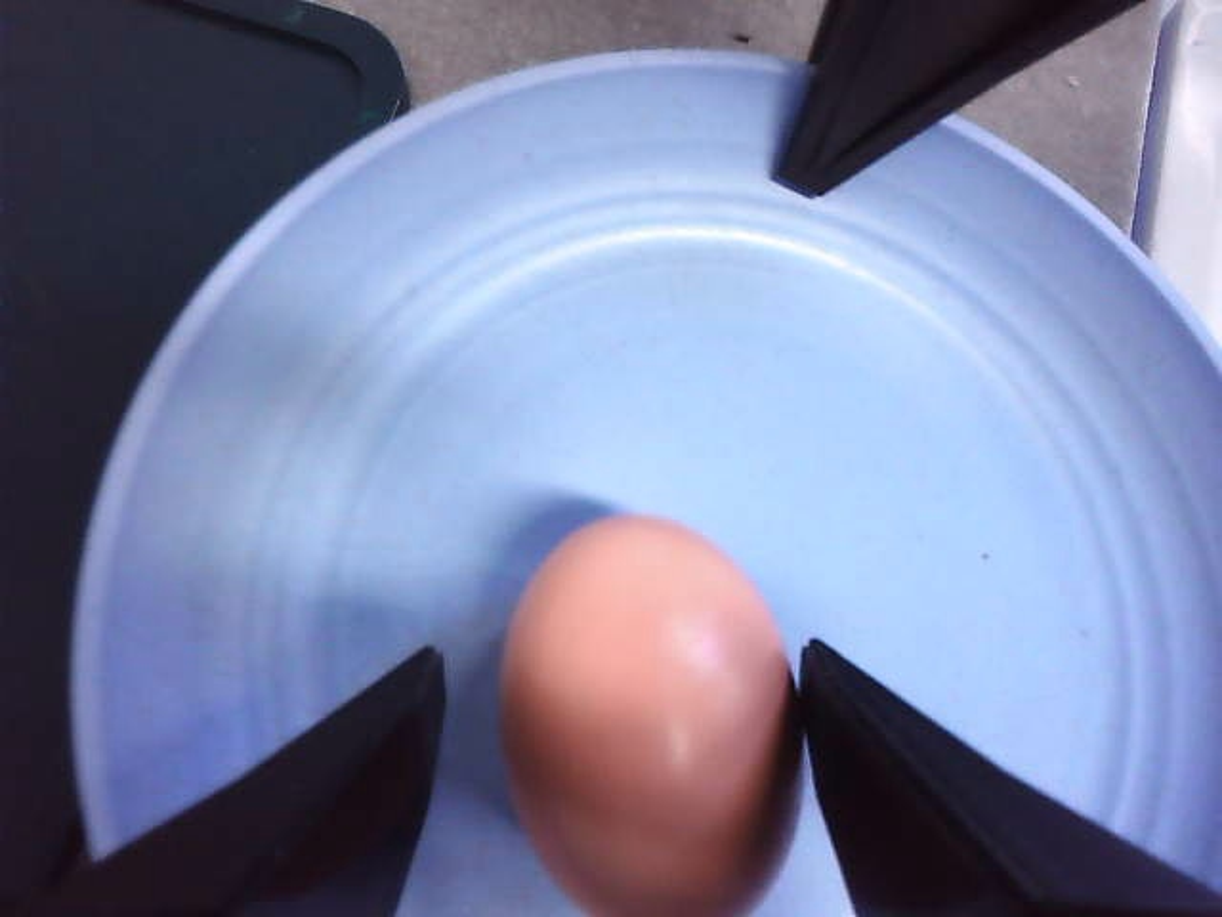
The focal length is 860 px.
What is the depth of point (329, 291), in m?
0.156
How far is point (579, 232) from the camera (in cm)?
17.8
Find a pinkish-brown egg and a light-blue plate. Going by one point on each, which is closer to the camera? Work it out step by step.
Pinkish-brown egg: pixel (652, 736), depth ≈ 11.0 cm
Light-blue plate: pixel (545, 310), depth ≈ 17.7 cm
Depths: 11.0 < 17.7
Closer to the camera: pinkish-brown egg
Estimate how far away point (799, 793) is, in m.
0.122
